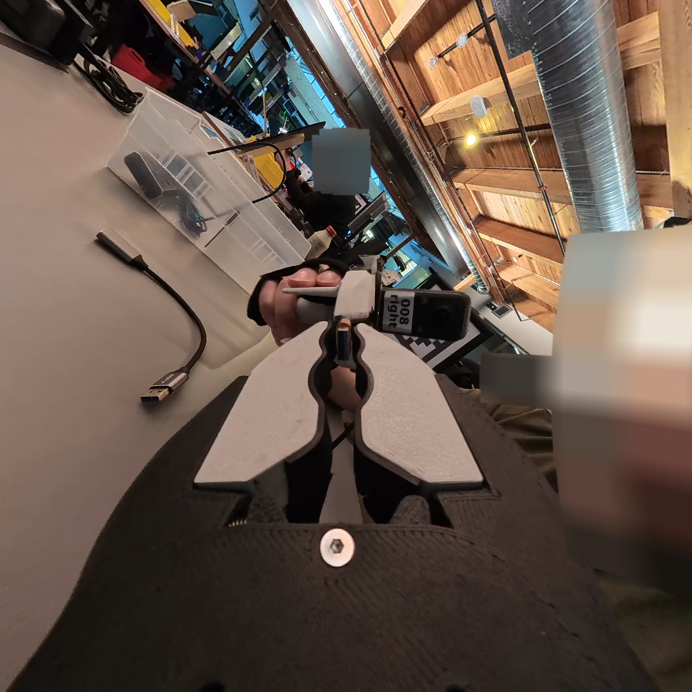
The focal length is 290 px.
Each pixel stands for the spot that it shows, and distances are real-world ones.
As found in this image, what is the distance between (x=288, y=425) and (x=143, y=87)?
122.4 centimetres

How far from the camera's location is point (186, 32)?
11.630 feet

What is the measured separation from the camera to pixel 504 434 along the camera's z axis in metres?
0.07

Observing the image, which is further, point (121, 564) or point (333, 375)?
point (333, 375)

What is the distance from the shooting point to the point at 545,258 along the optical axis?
4549 millimetres

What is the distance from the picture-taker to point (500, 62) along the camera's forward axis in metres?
2.63

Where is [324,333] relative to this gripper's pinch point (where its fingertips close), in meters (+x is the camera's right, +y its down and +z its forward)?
(-0.008, 0.004, -0.027)

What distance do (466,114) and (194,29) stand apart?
3.70 meters

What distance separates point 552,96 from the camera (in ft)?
6.85

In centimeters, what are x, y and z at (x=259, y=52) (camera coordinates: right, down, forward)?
(-148.4, -504.0, 499.1)

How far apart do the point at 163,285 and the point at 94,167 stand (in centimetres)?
18.1

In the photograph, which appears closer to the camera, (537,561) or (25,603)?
(537,561)

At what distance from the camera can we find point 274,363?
0.10m

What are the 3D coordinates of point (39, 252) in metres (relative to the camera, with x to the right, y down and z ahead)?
(-0.213, -0.065, 0.202)

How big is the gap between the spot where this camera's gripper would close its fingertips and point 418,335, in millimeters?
150

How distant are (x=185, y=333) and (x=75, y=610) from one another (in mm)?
255

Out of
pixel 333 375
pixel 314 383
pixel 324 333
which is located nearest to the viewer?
pixel 314 383

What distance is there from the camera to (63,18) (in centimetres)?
39.8

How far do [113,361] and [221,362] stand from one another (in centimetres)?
10.0

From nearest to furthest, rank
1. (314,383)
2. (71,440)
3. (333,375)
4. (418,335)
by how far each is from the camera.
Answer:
(314,383)
(71,440)
(418,335)
(333,375)

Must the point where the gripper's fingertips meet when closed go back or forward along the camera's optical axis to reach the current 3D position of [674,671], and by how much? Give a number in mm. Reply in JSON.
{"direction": "forward", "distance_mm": 79}

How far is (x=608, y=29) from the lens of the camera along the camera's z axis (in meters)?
1.72

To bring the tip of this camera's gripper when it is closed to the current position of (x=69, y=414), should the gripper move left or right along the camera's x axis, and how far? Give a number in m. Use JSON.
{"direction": "left", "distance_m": 0.147}

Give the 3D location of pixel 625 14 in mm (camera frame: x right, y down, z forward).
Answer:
(2098, -2487, 2176)

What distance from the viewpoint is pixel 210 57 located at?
92.19 inches

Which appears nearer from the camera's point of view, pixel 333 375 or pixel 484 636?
pixel 484 636

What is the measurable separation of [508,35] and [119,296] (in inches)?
121.13
